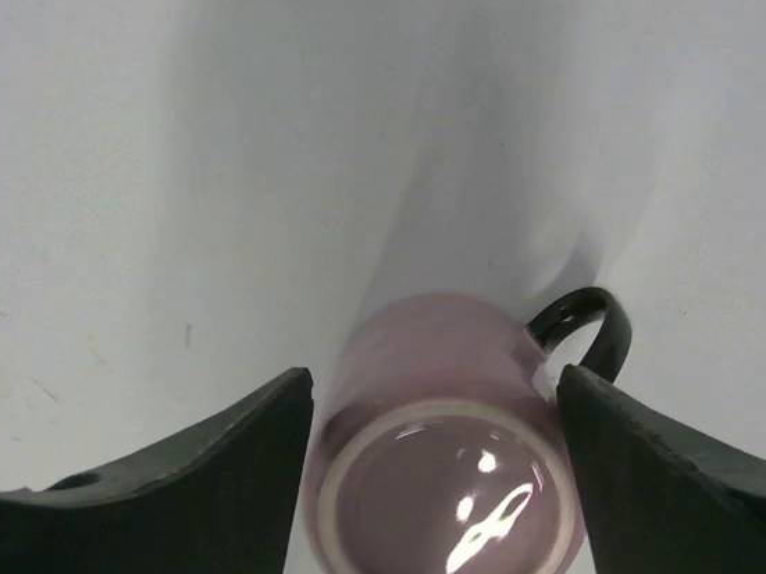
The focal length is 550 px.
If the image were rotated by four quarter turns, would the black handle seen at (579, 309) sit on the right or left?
right
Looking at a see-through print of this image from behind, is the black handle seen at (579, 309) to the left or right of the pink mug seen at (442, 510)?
left
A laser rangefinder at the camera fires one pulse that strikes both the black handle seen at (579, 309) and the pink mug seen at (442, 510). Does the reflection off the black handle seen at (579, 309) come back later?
yes
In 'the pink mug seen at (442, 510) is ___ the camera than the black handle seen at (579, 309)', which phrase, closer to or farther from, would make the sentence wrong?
farther from
